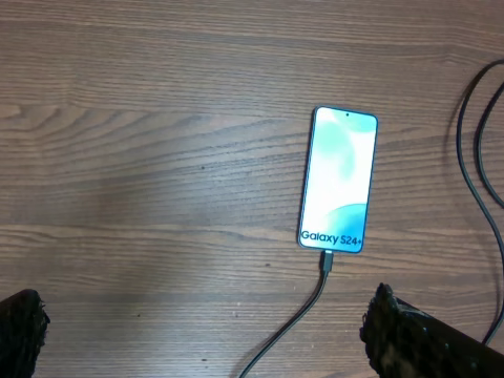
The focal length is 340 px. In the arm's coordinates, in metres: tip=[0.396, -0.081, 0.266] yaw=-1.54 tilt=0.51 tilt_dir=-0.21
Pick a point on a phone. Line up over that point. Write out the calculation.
Phone: pixel (334, 204)
Where the gripper would land: (175, 230)
Offset right in the picture: about 0.175 m
Offset up in the picture: about 0.031 m
Picture right, in the arm's axes = (cos(yaw), sin(yaw)) = (cos(-1.54), sin(-1.54)) = (0.031, -1.000)
Picture up, in the arm's axes = (-sin(yaw), cos(yaw)) = (1.000, 0.031)
Move = offset right * picture right + offset up * picture up = 0.175 * (0.031, -1.000) + 0.031 * (1.000, 0.031) = (0.036, -0.174) m
Target = tip + move = (0.396, -0.081) + (0.036, -0.174) = (0.432, -0.255) m
Length of the move = sqrt(0.036^2 + (-0.174)^2) = 0.178 m
Lined up before moving (within 0.02 m)? 0.178 >= 0.02, so no
